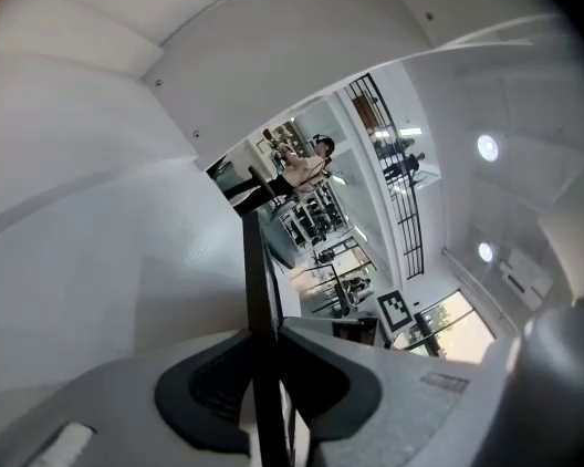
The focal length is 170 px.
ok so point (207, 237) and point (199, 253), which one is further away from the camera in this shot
point (207, 237)
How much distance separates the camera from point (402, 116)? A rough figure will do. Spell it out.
ten feet
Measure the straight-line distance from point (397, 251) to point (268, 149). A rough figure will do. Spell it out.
fourteen feet
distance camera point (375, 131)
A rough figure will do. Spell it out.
eleven feet
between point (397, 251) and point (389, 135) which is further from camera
point (397, 251)
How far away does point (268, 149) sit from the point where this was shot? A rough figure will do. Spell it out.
four feet
